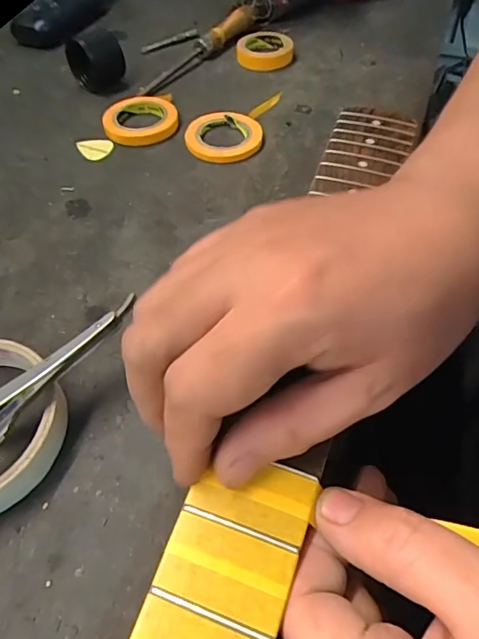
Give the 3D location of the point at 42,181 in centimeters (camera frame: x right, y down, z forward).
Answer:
(-14.5, -10.2, 34.6)

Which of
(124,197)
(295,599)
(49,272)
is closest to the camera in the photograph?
(295,599)

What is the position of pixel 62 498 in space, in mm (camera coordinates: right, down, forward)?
(-78, 79, 207)

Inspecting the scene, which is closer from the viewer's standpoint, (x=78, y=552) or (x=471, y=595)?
(x=471, y=595)

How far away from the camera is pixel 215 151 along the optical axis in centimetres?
34.7

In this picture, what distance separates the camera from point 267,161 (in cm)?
34.9

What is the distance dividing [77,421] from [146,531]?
0.063 meters

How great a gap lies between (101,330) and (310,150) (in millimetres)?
227

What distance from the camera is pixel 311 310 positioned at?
14.4 centimetres

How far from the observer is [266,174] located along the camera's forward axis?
1.114 feet

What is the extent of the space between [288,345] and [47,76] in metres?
0.422

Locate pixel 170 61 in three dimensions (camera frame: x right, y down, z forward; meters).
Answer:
(-0.069, -0.258, 0.469)

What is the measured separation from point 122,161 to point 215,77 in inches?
5.92

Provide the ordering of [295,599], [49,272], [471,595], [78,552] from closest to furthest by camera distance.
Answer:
[471,595], [295,599], [78,552], [49,272]

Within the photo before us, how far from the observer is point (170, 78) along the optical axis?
0.424 meters

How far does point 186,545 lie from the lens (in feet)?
0.555

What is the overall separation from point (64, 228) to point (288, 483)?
0.224 meters

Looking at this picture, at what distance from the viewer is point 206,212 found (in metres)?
0.317

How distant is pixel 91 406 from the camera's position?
9.18 inches

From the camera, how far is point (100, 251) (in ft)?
0.978

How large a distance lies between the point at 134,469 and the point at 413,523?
0.120 m

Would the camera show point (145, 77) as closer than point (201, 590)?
No

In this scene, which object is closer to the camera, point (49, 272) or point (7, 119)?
point (49, 272)
